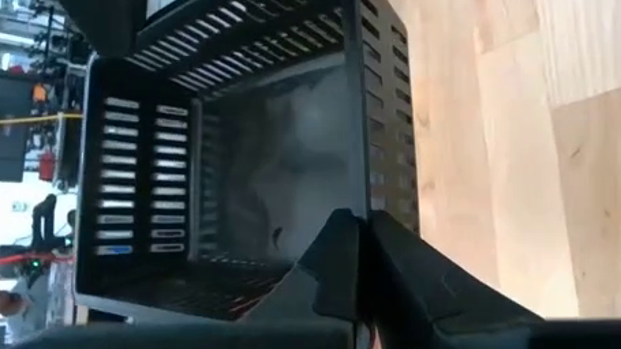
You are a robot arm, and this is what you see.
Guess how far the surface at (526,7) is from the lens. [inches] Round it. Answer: 10 inches
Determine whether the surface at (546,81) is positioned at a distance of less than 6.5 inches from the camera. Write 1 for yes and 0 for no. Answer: 0
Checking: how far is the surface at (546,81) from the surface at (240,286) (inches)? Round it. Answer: 8 inches
